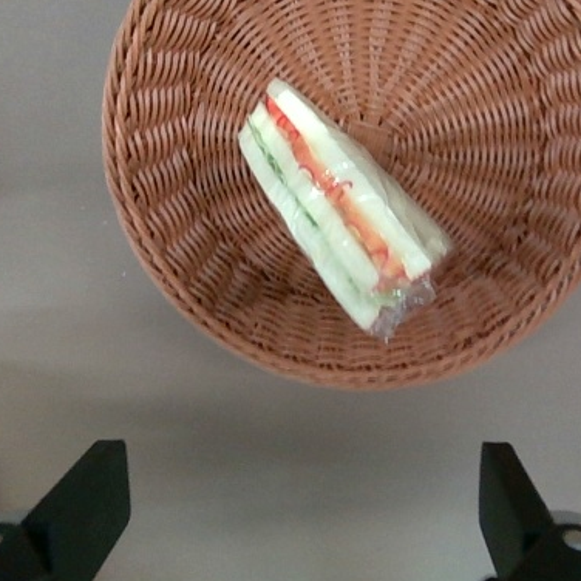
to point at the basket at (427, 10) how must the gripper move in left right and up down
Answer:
5.6 cm to the right, then 16.2 cm up
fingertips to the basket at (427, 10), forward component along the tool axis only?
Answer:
20.9 cm
